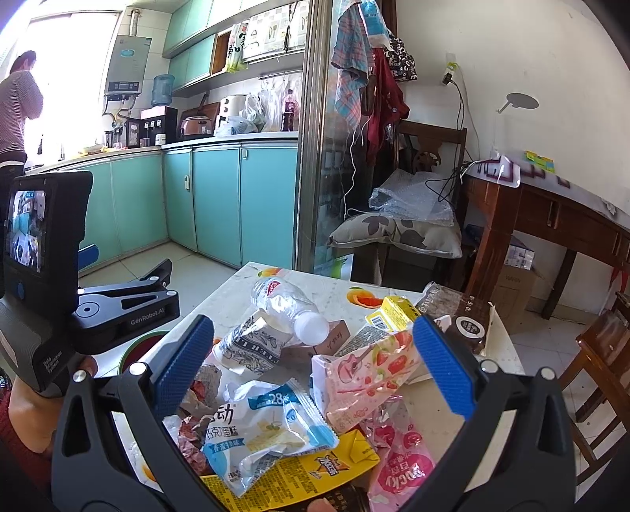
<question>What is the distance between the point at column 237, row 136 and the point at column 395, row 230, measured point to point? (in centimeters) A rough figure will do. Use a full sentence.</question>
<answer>A straight line from the point at column 237, row 136 to the point at column 395, row 230 would be 84 cm long.</answer>
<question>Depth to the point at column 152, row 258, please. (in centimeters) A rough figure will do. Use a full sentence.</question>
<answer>The point at column 152, row 258 has a depth from the camera of 142 cm.</answer>
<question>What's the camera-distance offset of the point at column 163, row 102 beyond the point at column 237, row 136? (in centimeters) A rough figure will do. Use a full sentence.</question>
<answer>From the camera, the point at column 163, row 102 is more distant than the point at column 237, row 136 by 46 cm.</answer>
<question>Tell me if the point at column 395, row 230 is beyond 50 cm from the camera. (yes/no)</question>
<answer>Yes</answer>
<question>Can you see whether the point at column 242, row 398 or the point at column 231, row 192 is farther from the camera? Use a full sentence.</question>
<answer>For the point at column 242, row 398 versus the point at column 231, row 192, the deeper object is the point at column 231, row 192.</answer>
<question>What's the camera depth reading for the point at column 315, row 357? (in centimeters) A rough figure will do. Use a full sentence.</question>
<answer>Judging by eye, the point at column 315, row 357 is 16 cm from the camera.</answer>
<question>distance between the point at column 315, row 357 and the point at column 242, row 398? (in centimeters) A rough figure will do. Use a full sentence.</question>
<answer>The straight-line distance between the point at column 315, row 357 and the point at column 242, row 398 is 7 cm.</answer>
